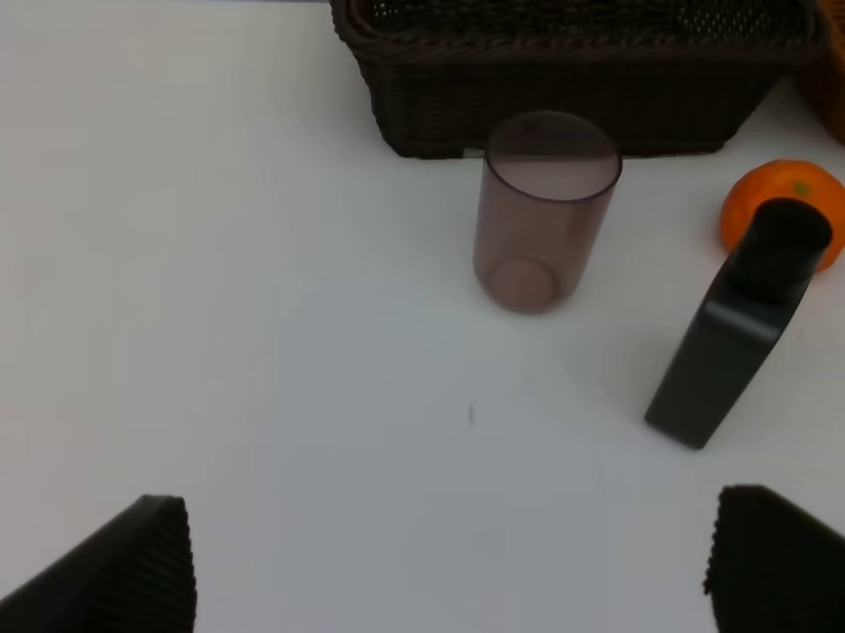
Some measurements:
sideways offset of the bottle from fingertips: 13.3 centimetres to the right
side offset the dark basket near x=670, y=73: 13.6 centimetres to the right
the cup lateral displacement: 6.1 centimetres to the right
